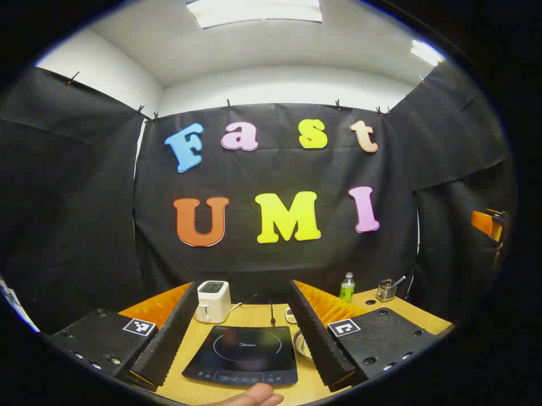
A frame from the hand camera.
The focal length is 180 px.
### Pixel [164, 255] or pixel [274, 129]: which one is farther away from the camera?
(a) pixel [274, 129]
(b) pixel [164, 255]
a

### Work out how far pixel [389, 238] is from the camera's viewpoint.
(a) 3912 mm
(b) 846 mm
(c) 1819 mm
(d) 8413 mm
b

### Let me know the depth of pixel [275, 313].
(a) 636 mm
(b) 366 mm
a

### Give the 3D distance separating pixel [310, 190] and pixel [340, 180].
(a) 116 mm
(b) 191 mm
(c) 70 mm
b

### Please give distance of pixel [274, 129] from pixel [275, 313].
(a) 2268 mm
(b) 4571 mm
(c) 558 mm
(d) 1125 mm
d

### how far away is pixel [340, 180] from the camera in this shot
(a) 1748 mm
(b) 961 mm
b

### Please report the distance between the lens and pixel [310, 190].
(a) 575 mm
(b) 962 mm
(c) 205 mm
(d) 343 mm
b

